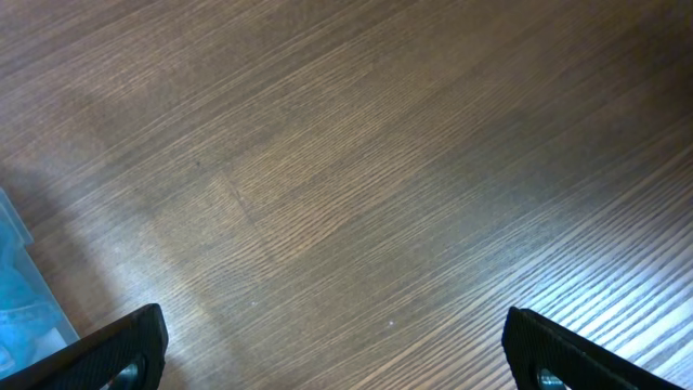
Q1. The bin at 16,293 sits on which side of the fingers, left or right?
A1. Left

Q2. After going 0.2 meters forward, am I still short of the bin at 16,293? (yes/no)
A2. No

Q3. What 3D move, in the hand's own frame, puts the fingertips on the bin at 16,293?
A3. Left 0.251 meters, down 0.109 meters and forward 0.137 meters

